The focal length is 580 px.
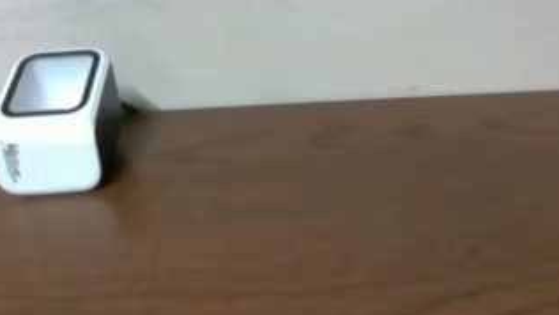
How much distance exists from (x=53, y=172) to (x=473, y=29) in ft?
1.345

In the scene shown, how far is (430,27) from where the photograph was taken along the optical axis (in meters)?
0.568

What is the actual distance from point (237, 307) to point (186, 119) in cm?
29.2

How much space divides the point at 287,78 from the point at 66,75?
21.2cm

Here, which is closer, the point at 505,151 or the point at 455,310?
the point at 455,310

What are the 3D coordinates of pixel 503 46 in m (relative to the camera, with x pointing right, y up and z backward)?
(0.228, 0.112, -0.572)

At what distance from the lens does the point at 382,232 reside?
0.401 metres

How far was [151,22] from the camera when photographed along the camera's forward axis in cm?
58.3

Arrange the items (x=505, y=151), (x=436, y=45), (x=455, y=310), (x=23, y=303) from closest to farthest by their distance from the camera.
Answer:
(x=455, y=310)
(x=23, y=303)
(x=505, y=151)
(x=436, y=45)

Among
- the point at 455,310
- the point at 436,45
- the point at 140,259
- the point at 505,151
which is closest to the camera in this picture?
the point at 455,310

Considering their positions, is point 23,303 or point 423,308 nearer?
point 423,308

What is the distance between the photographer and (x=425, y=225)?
40.5 centimetres

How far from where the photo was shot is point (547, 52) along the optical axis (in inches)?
22.51

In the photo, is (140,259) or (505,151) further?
(505,151)

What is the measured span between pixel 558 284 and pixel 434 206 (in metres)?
0.111

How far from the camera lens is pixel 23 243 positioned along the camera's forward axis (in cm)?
43.3

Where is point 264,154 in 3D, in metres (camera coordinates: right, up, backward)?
(-0.012, 0.002, -0.520)

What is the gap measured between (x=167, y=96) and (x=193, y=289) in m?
0.298

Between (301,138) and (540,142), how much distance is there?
21.7 centimetres

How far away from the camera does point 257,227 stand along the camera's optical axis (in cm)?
42.2

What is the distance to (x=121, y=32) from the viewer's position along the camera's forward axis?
0.590 m

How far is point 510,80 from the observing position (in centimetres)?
58.8

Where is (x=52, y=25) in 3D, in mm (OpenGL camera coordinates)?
(-222, 129, -591)
